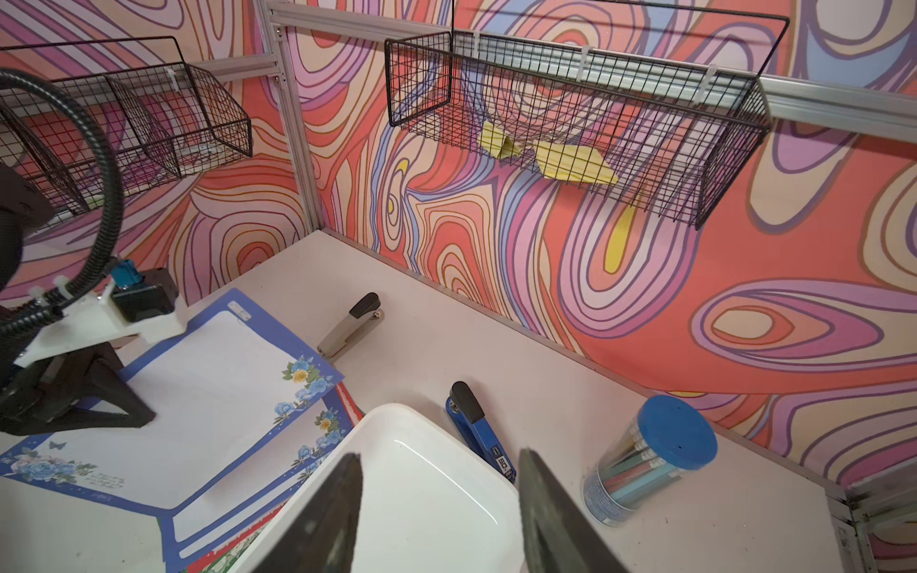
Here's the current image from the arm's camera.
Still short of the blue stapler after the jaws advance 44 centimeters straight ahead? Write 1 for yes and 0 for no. 0
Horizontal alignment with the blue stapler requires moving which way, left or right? right
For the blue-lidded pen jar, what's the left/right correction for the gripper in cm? 21.9 centimeters right
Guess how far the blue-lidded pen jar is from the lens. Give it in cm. 31.5 centimeters
